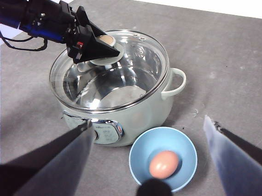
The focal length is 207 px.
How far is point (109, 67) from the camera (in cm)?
50.8
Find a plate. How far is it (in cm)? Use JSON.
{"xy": [138, 152], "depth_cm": 39.7}
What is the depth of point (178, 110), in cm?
49.6
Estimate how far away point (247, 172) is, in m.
0.088
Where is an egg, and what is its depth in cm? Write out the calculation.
Pixel: (164, 164)
Edges: (152, 176), (175, 153)
Size in pixels = sqrt((175 - 152)^2 + (176 - 153)^2) = 33 px
True size: about 5.9 cm
Depth = focal length * true size / size in pixels = 207 * 5.9 / 33 = 37.0 cm
